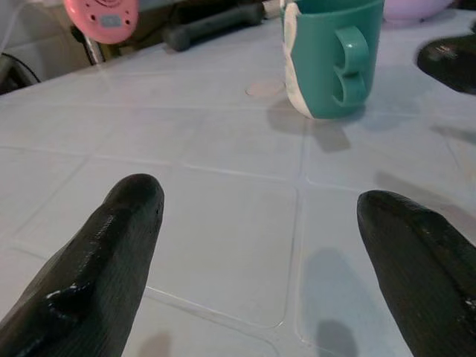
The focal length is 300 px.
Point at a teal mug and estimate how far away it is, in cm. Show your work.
Location: (331, 35)
Edges: (285, 59), (375, 59)
Span in pixels = 375 - 285 = 90 px
True span ~ 7.1 cm
Depth = focal length * true span / span in pixels = 300 * 7.1 / 90 = 23.7 cm
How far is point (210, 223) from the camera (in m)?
0.201
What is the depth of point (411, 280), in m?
0.071
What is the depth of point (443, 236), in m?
0.066
